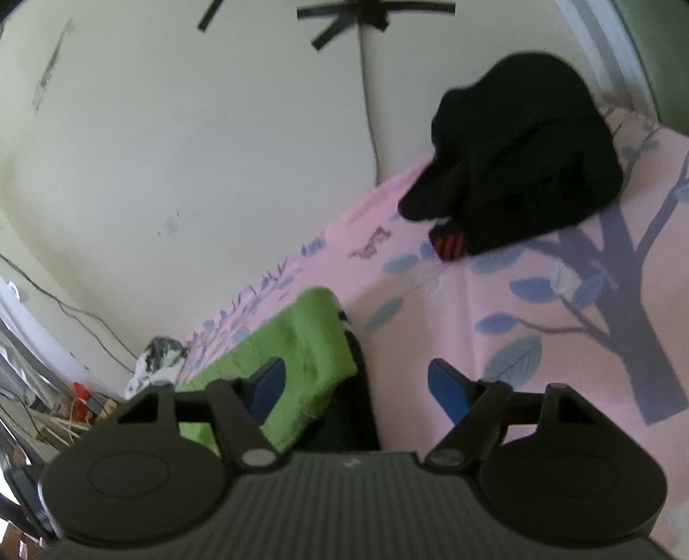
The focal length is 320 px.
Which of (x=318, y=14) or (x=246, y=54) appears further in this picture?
(x=246, y=54)

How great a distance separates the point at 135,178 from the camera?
486mm

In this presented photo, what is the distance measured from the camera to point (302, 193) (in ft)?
1.62

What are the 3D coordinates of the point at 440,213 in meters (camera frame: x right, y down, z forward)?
(0.066, -0.055, 0.237)

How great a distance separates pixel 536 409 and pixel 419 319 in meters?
0.17

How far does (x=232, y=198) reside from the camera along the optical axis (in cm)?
50.8

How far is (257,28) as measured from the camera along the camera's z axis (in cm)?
32.0

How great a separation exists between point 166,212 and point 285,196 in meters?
0.26

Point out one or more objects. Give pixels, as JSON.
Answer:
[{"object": "black garment", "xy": [521, 155]}]

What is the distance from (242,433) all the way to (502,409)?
6.5 centimetres

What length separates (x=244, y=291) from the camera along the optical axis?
2.126 ft

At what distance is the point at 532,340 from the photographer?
0.533 feet

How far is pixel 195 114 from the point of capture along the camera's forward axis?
1.342ft

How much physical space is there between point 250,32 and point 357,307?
16.04 inches

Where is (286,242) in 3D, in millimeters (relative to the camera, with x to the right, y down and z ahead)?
(-123, -76, 559)

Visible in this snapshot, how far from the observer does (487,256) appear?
234mm

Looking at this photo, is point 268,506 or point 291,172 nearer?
point 268,506
